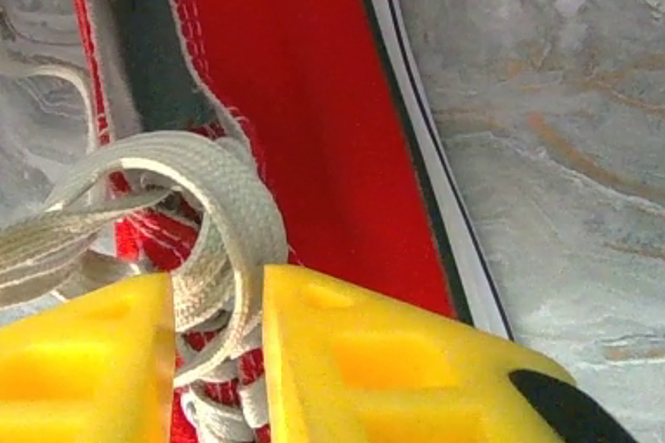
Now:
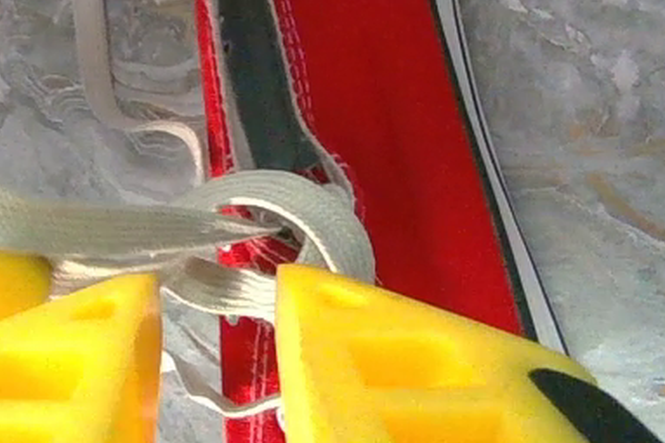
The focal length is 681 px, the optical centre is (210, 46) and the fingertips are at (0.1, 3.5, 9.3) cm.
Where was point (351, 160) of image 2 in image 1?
[251, 113]
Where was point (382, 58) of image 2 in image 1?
out of view
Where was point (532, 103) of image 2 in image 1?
[465, 36]
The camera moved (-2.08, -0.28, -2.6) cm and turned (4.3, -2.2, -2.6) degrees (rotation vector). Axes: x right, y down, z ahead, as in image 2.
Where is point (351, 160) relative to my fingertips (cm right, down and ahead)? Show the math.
Same point in image 1: (251, 113)
Lens distortion: small
Corrected for the turn = (251, 113) rotated by (-4.3, 2.2, 2.6) degrees = (274, 168)
Parallax in x = 274 - 351 = -77 px
Pixels from centre = 274 - 210 = 64 px
Depth = (focal length * move right - pixels from centre * move ahead) / parallax = (681 * (-2.08) - 64 * (-2.6)) / (-77) = (-1416.48 - (-166.4)) / (-77) = -1250.08 / (-77) = 16.2 cm
Right of the camera = (x - centre x) * depth / focal length = (351 - 210) * 16.2 / 681 = 3.4 cm
Down from the camera = (y - centre y) * depth / focal length = (160 - 46) * 16.2 / 681 = 2.7 cm
From the fingertips = (right, down, depth) - fingertips = (3.4, 2.7, 16.2) - (0.1, 3.5, 9.3) = (3.3, -0.8, 6.9) cm
Would the fingertips close on that exact spot? no
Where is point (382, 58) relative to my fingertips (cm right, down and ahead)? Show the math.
Same point in image 1: out of view, so can't triangulate
Depth by eye ≈ 16.2 cm
Right of the camera = (x - centre x) * depth / focal length = (382 - 210) * 16.2 / 681 = 4.1 cm
Down from the camera = (y - centre y) * depth / focal length = (58 - 46) * 16.2 / 681 = 0.3 cm
From the fingertips = (right, down, depth) - fingertips = (4.1, 0.3, 16.2) - (0.1, 3.5, 9.3) = (4.0, -3.2, 6.9) cm
Would the fingertips close on that exact spot? no
